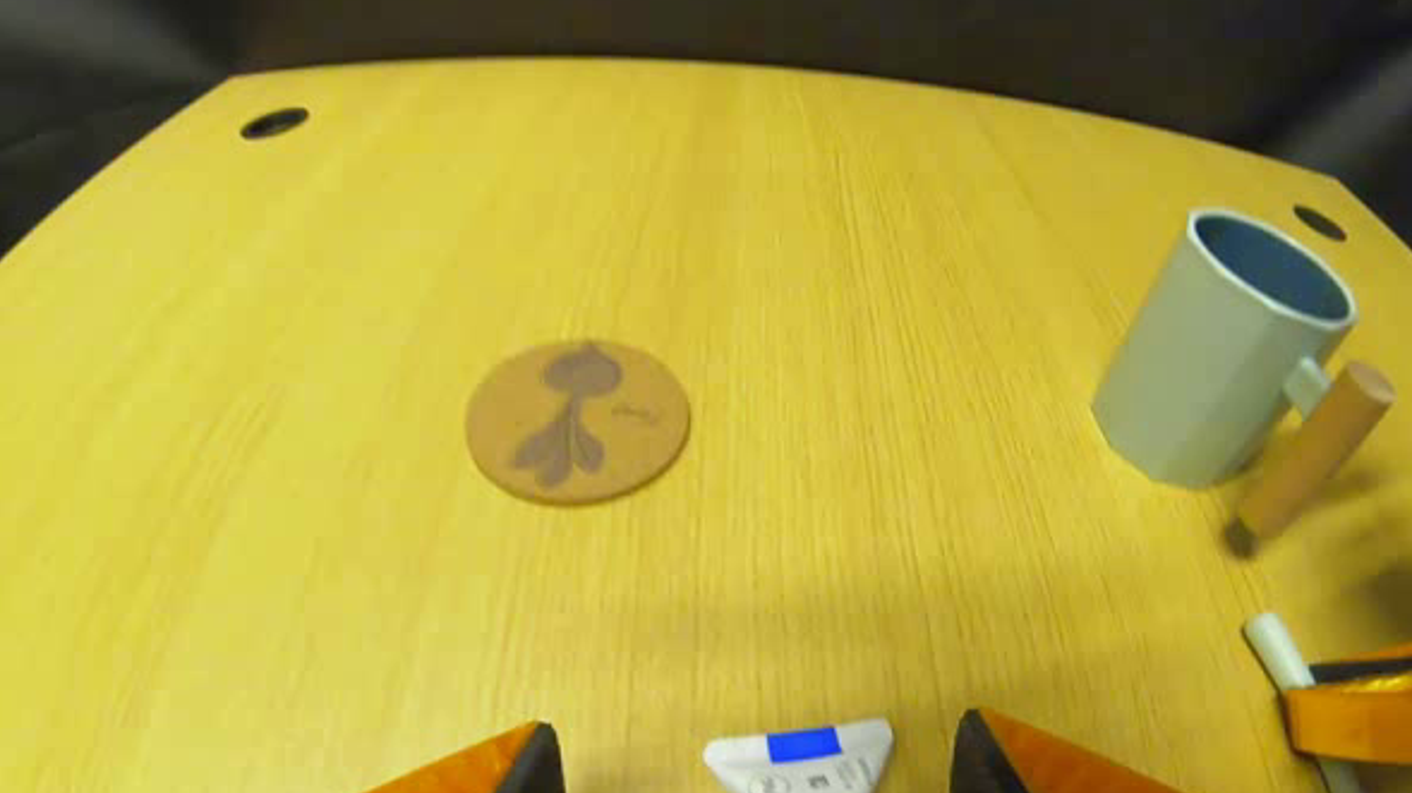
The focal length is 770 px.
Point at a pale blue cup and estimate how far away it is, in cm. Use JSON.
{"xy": [1221, 348], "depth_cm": 23.8}
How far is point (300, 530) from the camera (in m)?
0.226
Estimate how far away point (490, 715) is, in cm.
19.3
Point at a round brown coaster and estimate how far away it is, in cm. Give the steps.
Location: (576, 420)
Opposite edges: (466, 424), (689, 424)
Apparent size = 689 - 466 = 223 px
True size ≈ 8.4 cm
Depth = focal length · true size / apparent size = 770 · 8.4 / 223 = 29.0 cm
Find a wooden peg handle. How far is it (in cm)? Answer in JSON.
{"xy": [1314, 451], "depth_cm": 20.2}
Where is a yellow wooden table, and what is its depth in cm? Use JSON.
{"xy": [238, 499], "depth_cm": 23.0}
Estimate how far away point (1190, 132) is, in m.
0.618
